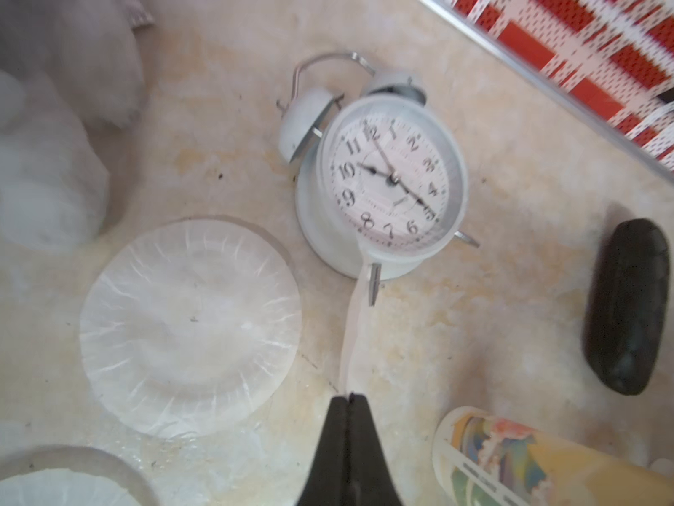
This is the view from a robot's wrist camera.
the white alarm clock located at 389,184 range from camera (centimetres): 18.3
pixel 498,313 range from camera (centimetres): 24.2
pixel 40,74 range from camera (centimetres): 12.1
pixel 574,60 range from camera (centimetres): 31.9
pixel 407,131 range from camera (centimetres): 19.2
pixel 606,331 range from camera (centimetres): 24.4
